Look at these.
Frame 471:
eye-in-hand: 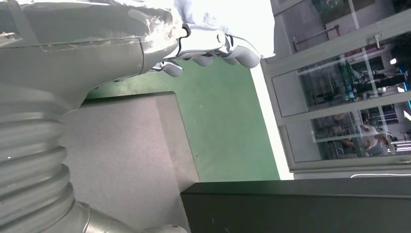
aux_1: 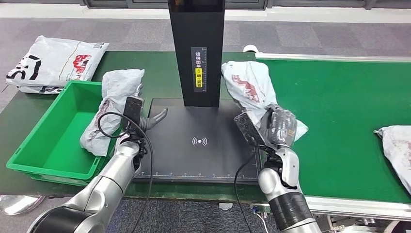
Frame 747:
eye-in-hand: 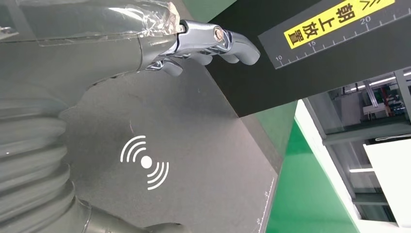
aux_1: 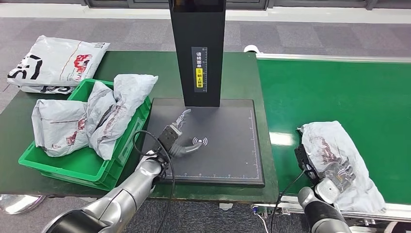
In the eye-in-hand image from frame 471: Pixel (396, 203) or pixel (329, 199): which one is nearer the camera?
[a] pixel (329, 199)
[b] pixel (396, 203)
[b]
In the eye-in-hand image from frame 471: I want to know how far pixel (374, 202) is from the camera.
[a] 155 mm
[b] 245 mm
[a]
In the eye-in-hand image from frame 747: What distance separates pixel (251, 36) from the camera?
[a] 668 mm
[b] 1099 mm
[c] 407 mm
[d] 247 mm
[d]
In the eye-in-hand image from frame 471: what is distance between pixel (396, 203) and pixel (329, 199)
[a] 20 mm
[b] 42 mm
[b]
